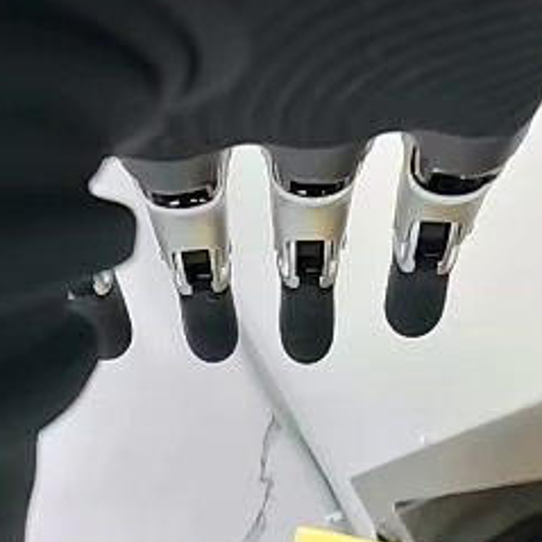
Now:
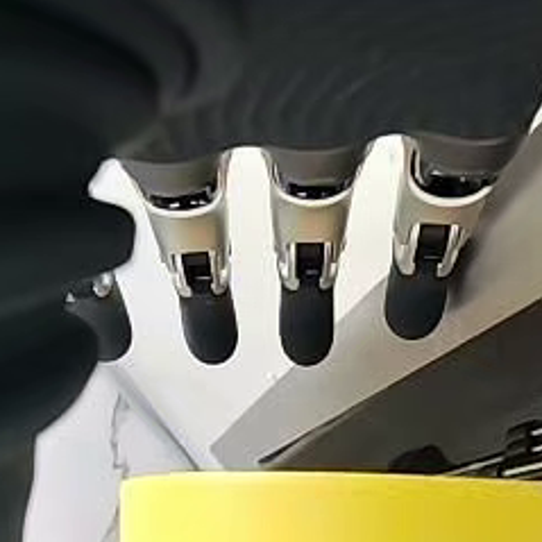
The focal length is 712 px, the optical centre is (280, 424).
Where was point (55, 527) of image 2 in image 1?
[202, 525]
